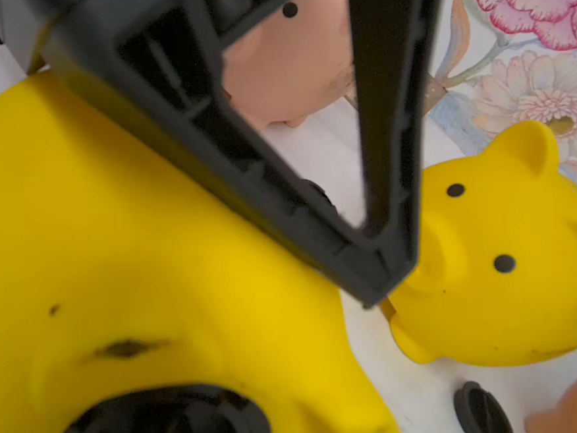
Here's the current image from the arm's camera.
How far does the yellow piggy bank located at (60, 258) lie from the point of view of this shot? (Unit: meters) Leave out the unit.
0.068
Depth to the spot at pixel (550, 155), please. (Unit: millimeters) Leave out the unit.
241
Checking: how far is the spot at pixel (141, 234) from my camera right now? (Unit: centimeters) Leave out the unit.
7.1
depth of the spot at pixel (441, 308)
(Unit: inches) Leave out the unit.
9.5
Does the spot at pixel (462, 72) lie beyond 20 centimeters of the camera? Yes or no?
Yes
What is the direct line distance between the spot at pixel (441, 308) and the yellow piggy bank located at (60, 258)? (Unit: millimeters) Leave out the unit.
204
